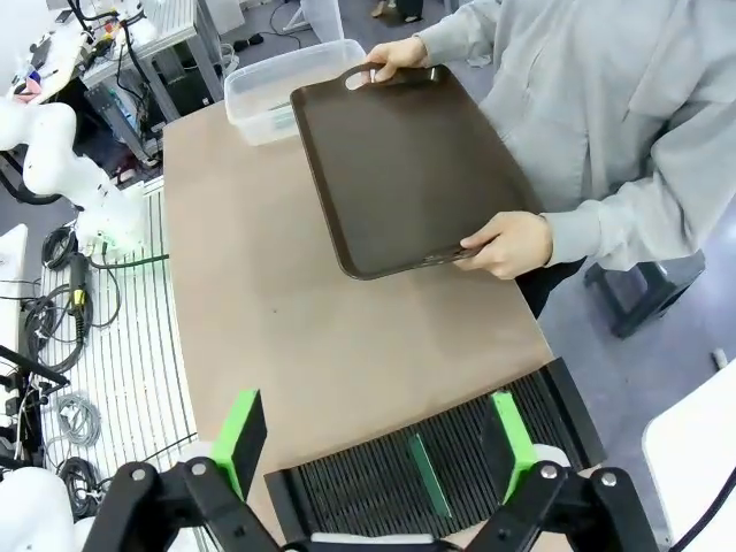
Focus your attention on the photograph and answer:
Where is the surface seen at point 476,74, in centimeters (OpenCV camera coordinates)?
(63.9, -123.6, 214.4)

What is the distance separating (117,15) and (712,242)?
3.04 metres

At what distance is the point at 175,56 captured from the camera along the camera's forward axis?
77.49 inches

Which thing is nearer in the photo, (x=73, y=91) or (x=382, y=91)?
(x=382, y=91)

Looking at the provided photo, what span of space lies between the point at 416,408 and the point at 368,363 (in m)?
0.10

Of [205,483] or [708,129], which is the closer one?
[205,483]

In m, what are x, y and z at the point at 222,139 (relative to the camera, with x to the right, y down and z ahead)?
(-0.344, -0.345, 0.898)

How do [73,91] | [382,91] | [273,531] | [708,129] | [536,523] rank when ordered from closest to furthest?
[536,523] < [708,129] < [273,531] < [382,91] < [73,91]

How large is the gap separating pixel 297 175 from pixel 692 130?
71.0 cm

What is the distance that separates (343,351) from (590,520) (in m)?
0.59

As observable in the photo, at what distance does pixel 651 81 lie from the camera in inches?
13.81

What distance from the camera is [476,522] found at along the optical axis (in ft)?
1.67

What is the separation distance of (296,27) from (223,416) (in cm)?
274.8

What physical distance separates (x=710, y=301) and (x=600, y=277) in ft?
2.27

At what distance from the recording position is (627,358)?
1.43m

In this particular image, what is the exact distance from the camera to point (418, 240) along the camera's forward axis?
53.3 centimetres

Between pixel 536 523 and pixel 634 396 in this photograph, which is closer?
pixel 536 523

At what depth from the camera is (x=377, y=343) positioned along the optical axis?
0.66 meters

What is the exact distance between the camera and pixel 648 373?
1.39 meters

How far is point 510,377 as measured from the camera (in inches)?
24.27

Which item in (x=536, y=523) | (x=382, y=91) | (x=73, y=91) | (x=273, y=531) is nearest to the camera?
(x=536, y=523)

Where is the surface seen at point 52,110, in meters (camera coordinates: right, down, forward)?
(-0.701, -0.387, 0.664)

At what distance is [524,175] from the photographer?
547mm
